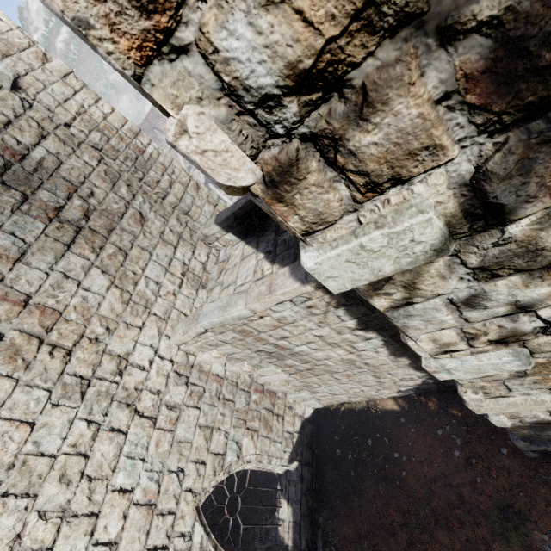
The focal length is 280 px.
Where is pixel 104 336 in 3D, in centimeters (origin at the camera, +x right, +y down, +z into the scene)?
(-329, 117, 530)

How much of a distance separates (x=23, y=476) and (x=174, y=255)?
4.74m

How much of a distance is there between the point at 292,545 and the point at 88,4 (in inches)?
383

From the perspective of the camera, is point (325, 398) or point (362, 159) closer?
point (362, 159)

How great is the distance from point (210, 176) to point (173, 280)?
20.4ft

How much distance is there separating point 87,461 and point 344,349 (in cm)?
478

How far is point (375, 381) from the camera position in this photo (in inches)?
266

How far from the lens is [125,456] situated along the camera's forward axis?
16.1 ft

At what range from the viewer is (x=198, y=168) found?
106cm

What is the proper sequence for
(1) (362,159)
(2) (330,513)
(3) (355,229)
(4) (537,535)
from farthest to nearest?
(2) (330,513)
(4) (537,535)
(3) (355,229)
(1) (362,159)

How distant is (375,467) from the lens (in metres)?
7.12

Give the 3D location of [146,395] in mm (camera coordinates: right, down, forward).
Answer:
(-2577, 2404, 5516)

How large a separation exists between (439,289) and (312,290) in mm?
2371

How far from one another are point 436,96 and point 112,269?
250 inches

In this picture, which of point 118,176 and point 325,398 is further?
point 325,398

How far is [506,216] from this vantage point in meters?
1.09

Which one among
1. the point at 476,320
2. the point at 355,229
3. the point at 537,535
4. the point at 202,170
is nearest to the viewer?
the point at 202,170

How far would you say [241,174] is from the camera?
3.37 feet

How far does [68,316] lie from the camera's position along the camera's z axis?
496 centimetres

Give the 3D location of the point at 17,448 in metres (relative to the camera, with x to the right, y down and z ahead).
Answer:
(-3.71, 2.49, 3.97)

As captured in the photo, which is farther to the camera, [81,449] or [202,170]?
[81,449]

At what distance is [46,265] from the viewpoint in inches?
195

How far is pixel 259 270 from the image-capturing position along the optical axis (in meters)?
6.11
